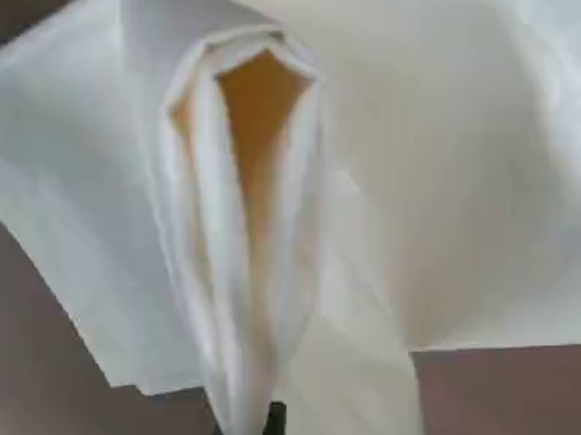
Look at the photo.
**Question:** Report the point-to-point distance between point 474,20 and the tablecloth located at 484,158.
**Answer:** 0.062 m

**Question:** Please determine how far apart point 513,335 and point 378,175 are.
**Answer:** 0.114 m

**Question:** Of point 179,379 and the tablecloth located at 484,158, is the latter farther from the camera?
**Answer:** no

